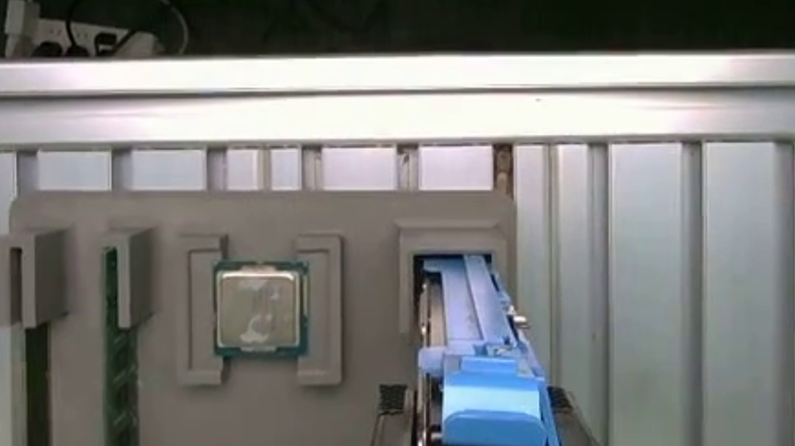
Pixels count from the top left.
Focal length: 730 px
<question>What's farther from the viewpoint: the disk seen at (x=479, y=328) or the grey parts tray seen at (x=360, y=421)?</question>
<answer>The grey parts tray.</answer>
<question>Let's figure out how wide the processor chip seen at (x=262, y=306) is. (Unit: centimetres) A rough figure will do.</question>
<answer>4 cm.</answer>
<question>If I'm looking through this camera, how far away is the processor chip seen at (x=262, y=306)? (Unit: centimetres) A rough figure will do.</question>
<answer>28 cm.</answer>
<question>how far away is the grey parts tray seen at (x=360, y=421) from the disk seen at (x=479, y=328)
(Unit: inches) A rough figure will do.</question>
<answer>5 in.</answer>
